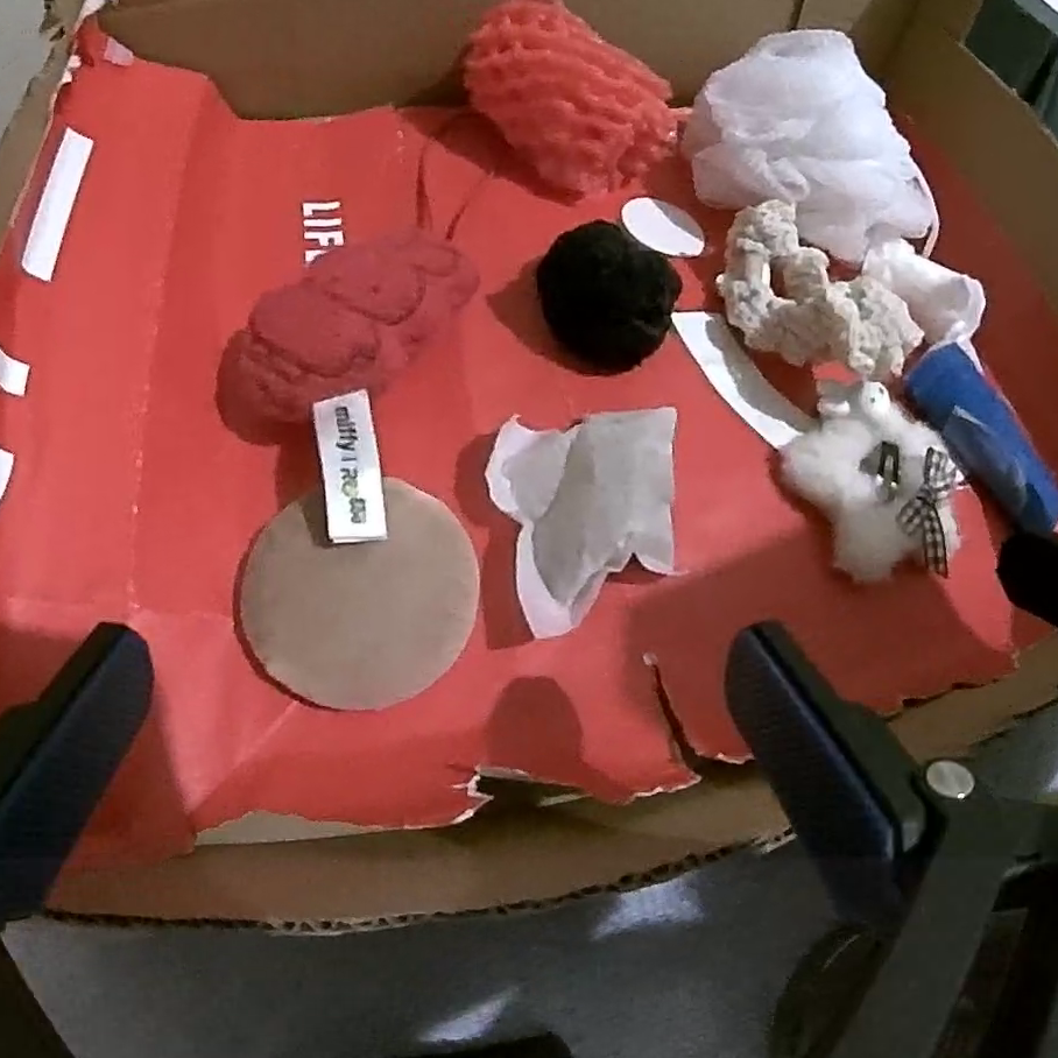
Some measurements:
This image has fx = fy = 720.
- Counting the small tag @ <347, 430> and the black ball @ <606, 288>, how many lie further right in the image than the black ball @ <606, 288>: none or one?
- None.
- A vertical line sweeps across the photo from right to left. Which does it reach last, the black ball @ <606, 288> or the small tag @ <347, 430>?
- The small tag.
